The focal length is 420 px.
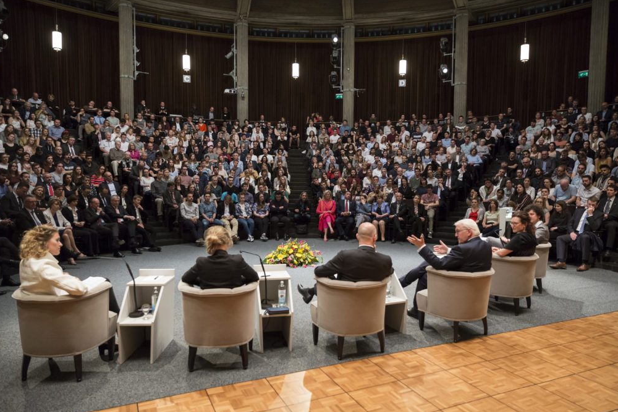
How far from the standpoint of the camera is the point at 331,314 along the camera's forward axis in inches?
131

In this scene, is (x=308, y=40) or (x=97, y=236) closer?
(x=97, y=236)

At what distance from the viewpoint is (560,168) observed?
26.6 ft

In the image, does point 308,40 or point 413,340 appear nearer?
point 413,340

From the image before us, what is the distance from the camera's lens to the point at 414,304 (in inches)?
170

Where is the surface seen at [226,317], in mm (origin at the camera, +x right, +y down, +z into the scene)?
(-599, 807, 3025)

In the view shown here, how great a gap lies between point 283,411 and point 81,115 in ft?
34.5

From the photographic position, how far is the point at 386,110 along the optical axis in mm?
16296

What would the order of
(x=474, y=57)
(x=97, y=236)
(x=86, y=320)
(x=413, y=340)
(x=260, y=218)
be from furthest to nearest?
1. (x=474, y=57)
2. (x=260, y=218)
3. (x=97, y=236)
4. (x=413, y=340)
5. (x=86, y=320)

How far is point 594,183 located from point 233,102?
40.2 ft

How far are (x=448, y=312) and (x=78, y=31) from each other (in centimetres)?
1429

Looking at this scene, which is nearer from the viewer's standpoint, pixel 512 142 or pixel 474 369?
pixel 474 369

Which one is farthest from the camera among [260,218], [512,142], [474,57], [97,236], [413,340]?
[474,57]

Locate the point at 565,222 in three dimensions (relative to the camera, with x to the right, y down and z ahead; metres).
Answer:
(4.40, 0.28, 7.14)

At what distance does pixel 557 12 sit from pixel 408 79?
16.6ft

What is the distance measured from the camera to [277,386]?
2.87m

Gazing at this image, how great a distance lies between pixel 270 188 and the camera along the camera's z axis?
10.9m

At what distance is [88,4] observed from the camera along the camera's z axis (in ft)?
43.2

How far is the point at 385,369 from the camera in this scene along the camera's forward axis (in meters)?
3.15

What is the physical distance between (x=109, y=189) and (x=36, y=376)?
588cm

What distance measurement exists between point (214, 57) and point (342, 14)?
5.02 m

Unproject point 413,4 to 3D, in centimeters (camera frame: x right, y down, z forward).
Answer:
(364, -704, 1452)

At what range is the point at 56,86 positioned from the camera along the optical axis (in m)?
12.9
